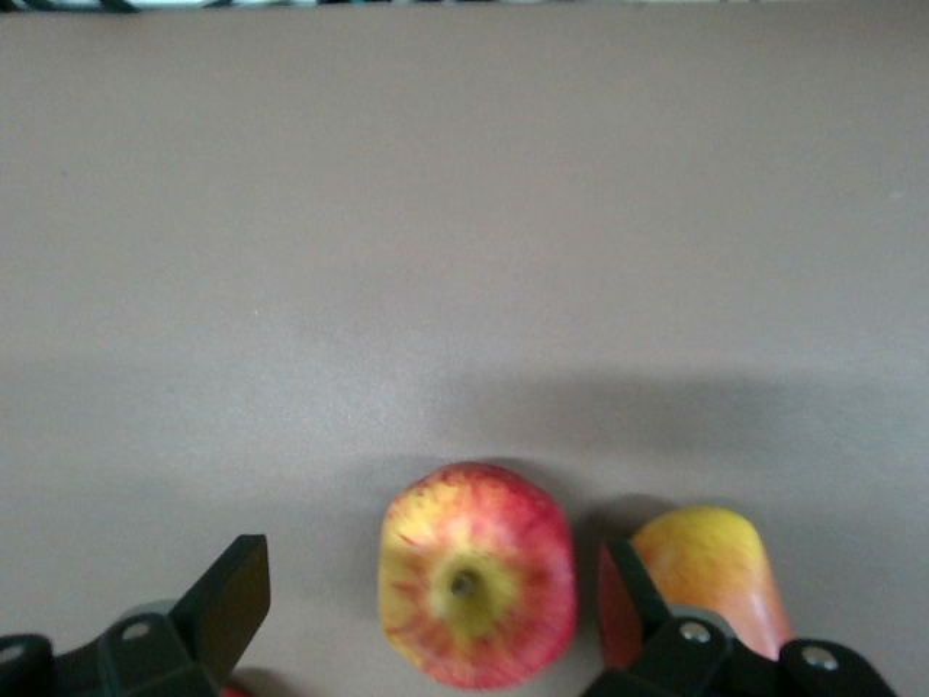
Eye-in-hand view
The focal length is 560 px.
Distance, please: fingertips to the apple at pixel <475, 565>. Approximately 1.4 cm.
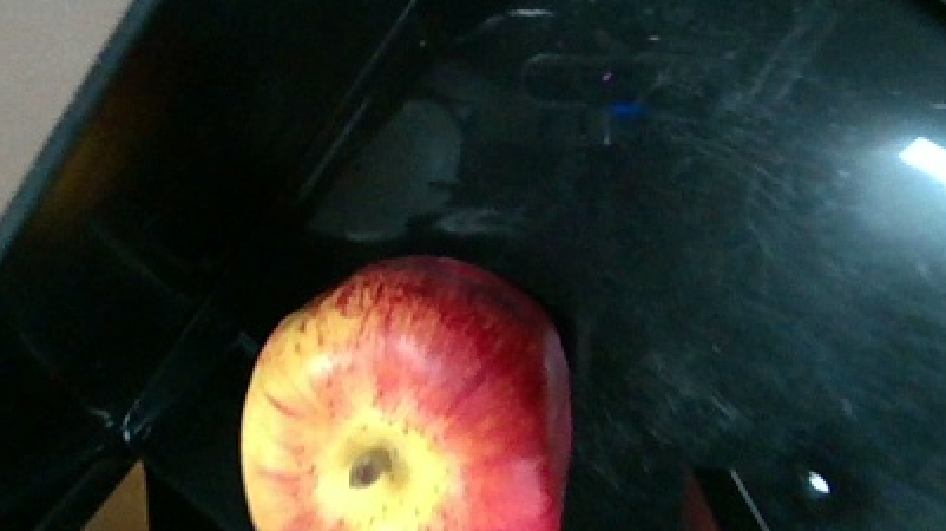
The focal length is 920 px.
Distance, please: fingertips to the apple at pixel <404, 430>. Approximately 1.7 cm.
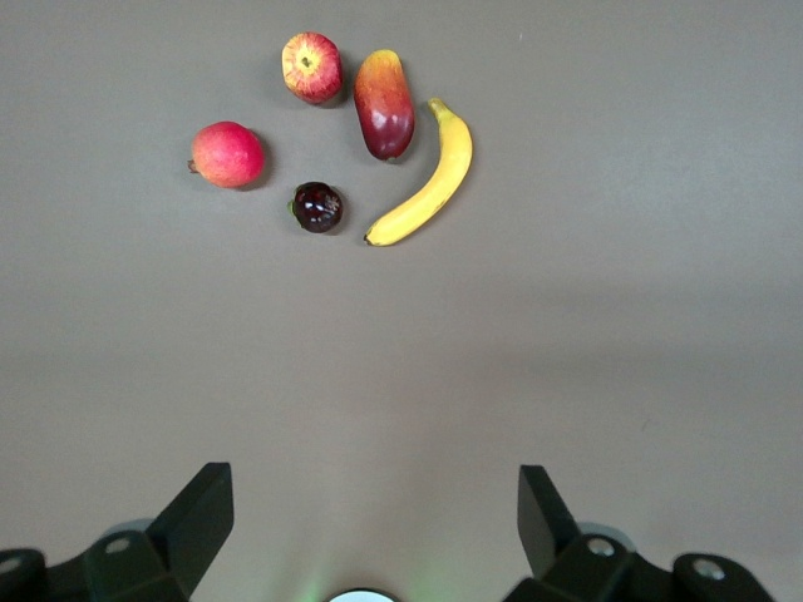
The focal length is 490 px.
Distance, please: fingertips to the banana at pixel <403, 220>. Approximately 44.9 cm.
